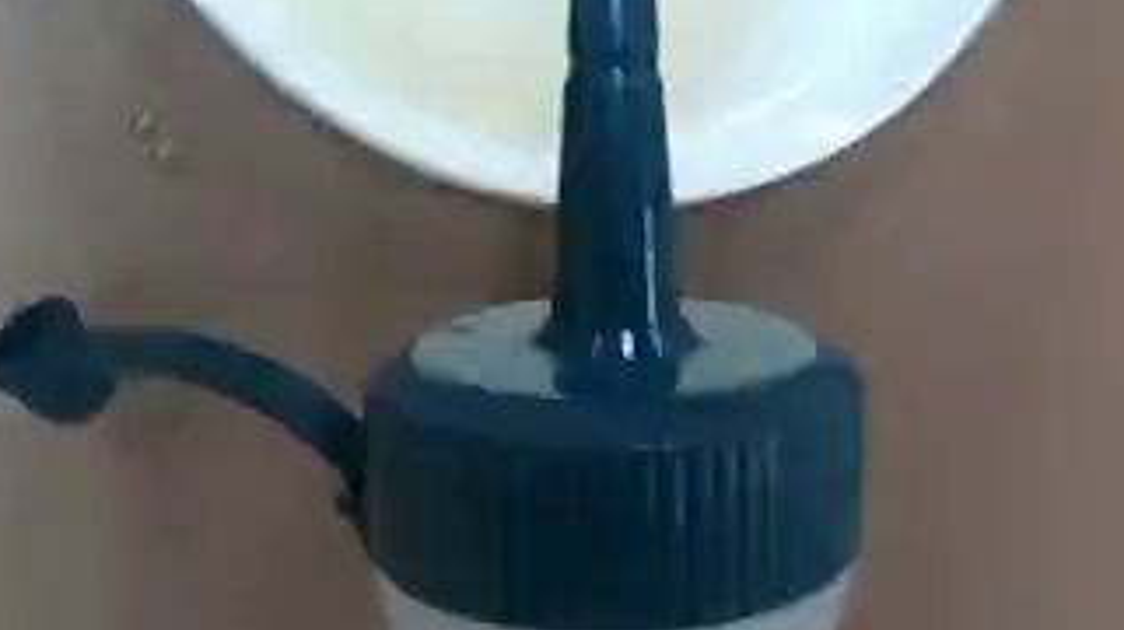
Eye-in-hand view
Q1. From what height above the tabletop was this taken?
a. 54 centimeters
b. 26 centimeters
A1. b

